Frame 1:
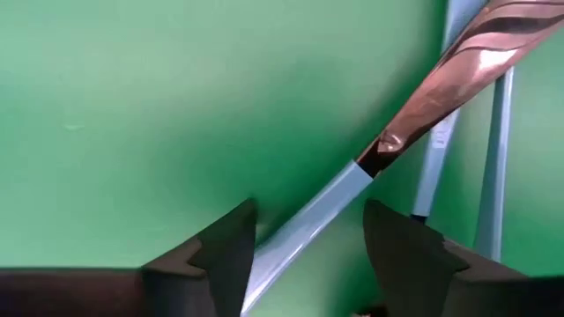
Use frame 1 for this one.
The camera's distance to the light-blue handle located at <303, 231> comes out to 9 centimeters.
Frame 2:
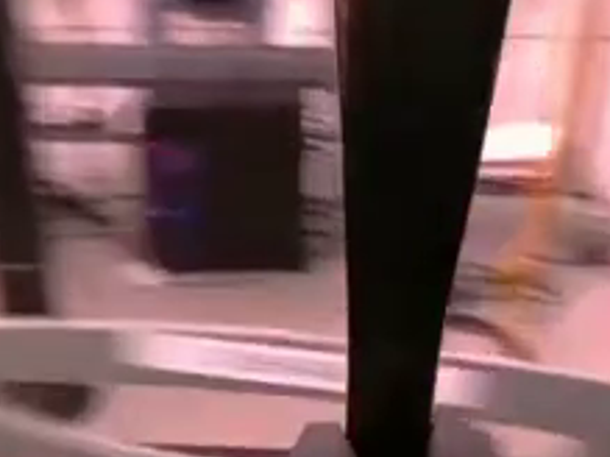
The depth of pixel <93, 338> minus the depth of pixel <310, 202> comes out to -212 centimeters.
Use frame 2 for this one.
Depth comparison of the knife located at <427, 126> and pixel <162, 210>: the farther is pixel <162, 210>.
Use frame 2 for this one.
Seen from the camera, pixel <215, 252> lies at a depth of 244 centimeters.
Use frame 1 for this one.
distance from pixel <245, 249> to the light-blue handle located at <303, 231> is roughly 2 centimeters
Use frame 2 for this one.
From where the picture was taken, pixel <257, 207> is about 238 centimeters away.
